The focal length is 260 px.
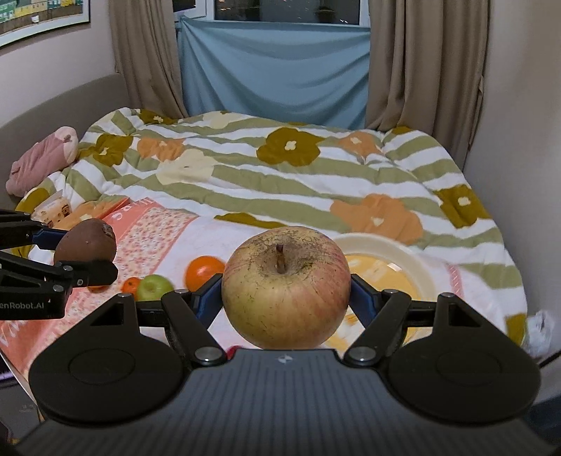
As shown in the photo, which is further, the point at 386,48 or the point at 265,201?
the point at 386,48

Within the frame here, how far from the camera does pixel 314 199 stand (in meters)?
0.80

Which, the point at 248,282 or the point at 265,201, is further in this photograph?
the point at 265,201

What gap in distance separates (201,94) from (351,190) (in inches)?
49.14

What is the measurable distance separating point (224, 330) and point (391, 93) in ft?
3.89

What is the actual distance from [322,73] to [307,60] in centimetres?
11.5

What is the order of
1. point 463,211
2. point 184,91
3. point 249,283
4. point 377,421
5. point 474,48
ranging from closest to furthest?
point 377,421
point 249,283
point 463,211
point 474,48
point 184,91

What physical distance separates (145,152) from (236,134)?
16.61 inches

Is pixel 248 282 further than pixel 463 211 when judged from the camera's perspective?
No

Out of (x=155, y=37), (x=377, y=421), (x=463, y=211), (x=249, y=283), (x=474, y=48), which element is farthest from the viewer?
(x=155, y=37)

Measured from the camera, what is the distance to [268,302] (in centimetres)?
10.4

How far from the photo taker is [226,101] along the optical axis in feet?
4.98

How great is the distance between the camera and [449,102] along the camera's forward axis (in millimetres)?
1084

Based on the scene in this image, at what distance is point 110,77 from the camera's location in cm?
117.1

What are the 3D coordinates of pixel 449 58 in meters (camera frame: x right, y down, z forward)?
(0.823, -0.791, 0.931)

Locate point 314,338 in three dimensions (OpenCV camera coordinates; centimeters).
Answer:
(1.3, 5.4, 10.6)

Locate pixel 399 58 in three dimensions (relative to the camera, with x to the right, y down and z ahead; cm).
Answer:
(52.1, -71.8, 94.1)

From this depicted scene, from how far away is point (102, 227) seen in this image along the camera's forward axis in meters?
0.17

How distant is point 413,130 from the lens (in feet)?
3.50

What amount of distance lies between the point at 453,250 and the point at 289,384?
739mm

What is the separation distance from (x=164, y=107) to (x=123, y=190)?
2.767 ft

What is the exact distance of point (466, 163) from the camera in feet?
3.98

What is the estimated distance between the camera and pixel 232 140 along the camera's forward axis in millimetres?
1106
